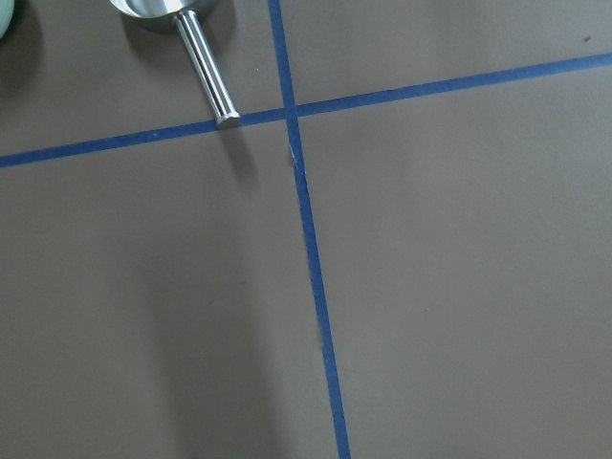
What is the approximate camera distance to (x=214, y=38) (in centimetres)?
37.9

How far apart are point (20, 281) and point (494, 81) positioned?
0.441m

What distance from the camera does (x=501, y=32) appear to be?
373 mm

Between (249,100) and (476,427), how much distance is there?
1.108ft

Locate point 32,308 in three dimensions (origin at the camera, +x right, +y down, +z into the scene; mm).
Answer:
(-238, 70, 382)

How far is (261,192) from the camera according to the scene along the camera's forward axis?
378 millimetres

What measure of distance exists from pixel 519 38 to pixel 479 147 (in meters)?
0.098

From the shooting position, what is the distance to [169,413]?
379 millimetres

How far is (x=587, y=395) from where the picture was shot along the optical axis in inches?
14.57

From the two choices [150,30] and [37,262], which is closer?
[150,30]

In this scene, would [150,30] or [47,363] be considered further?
[47,363]

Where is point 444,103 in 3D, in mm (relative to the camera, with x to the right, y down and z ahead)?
(116, -105, 374)

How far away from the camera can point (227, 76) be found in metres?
0.378

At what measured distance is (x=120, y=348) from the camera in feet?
1.247

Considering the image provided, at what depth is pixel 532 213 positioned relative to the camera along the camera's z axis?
37.2cm

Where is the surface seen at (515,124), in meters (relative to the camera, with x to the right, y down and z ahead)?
(0.176, -0.087, 0.373)

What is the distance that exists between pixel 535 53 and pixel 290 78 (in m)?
0.208

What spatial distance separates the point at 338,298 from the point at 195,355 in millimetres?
132

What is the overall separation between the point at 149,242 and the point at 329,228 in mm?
155

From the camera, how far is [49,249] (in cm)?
38.2
